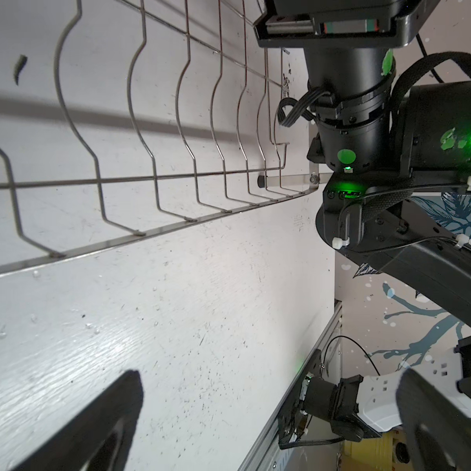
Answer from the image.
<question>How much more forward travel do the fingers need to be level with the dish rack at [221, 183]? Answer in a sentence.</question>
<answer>Along the tool axis, the dish rack at [221, 183] sits beyond the tool tip by 0.219 metres.</answer>
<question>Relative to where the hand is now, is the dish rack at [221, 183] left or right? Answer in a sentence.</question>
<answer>To bring the tool in line with the dish rack at [221, 183], nudge it left.</answer>
